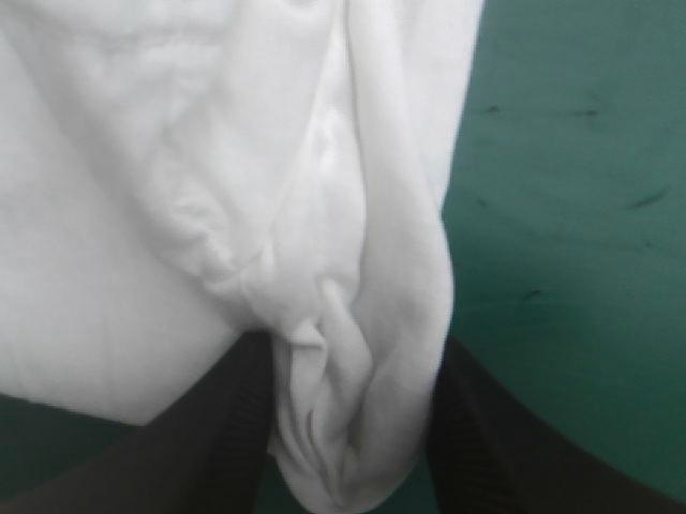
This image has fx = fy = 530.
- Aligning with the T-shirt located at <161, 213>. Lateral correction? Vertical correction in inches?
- Move 1.4 inches left and 1.6 inches up to align with the T-shirt located at <161, 213>.
